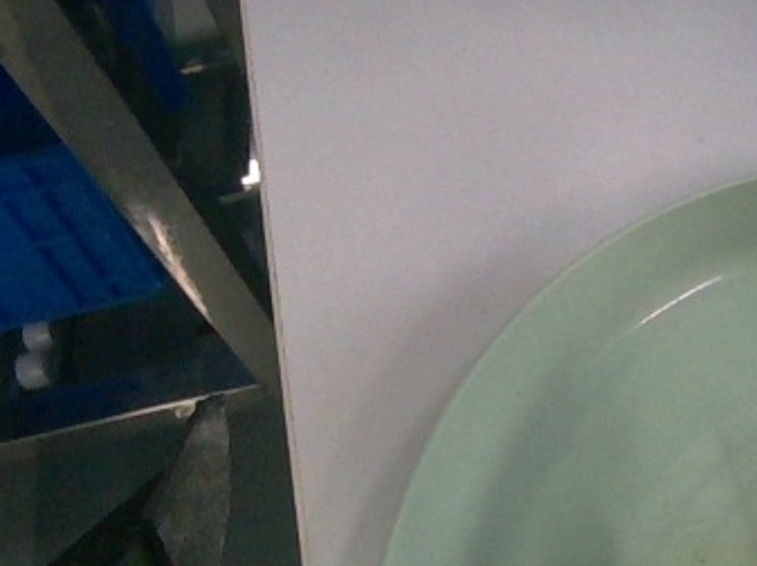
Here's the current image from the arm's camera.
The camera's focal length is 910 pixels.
| fingertip approach distance the green plate at column 670, row 477 | 1.8 inches. |
| left or right from the gripper to the green plate at column 670, row 477 | Right. |
